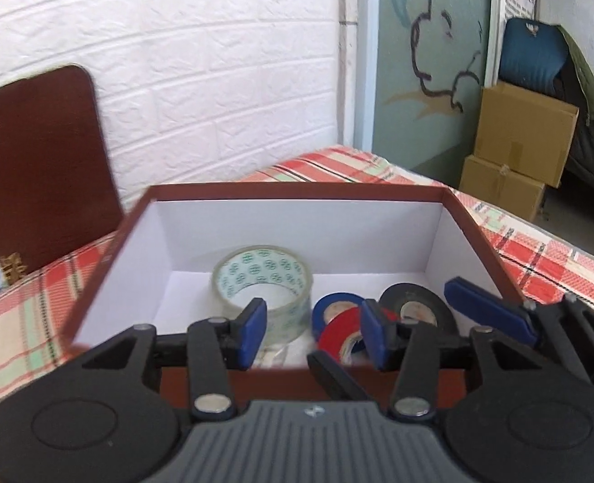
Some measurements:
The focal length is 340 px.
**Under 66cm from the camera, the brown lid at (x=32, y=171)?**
Yes.

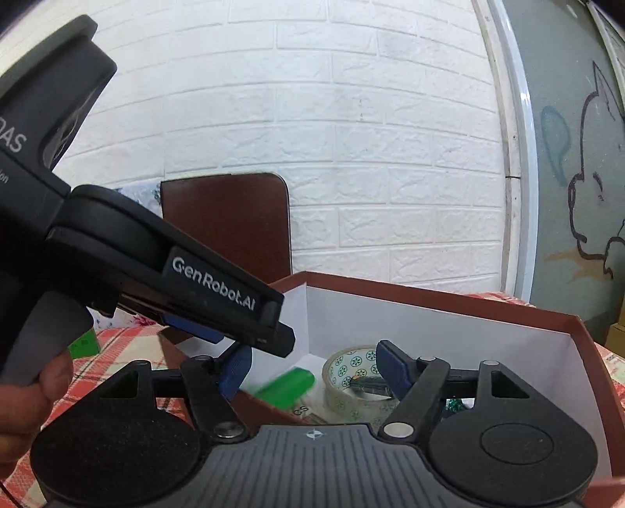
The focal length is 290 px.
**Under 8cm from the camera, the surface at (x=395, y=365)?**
No.

